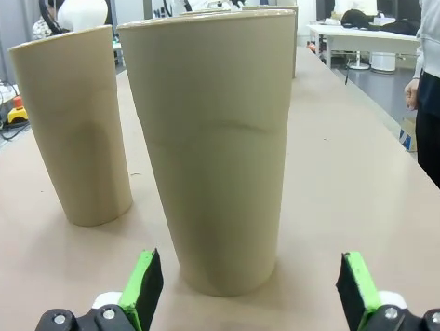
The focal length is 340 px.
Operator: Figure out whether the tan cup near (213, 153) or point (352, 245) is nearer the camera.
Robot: the tan cup near (213, 153)
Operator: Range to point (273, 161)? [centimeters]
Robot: 17.1 centimeters
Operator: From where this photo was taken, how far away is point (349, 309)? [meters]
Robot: 0.109 meters
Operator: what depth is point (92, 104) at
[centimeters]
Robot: 23.8 centimeters
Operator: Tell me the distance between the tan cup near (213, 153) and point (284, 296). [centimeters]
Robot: 11.1 centimeters
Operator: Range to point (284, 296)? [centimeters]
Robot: 20.2 centimeters
